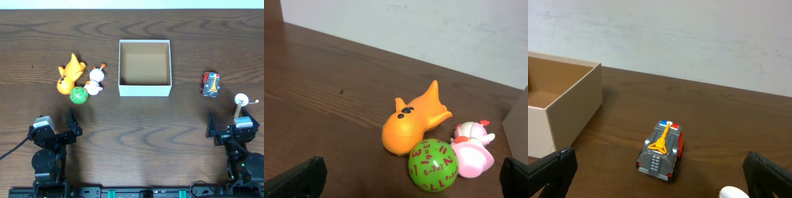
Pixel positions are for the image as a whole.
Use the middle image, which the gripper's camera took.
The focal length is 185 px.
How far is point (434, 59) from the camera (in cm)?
59.3
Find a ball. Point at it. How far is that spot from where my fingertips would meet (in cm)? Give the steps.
Where the fingertips would meet: at (408, 167), depth ≈ 9.5 cm
Ball: at (433, 165), depth ≈ 21.3 cm
Ahead = object depth - fingertip depth = 21.3 - 9.5 = 11.8 cm
Right of the fingertips ≈ 2.8 cm
Down from the fingertips ≈ 4.0 cm
Distance = sqrt(ahead^2 + right^2 + down^2) = sqrt(11.8^2 + 2.8^2 + 4.0^2) = 12.8 cm
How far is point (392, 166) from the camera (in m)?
0.267
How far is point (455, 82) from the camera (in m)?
0.526
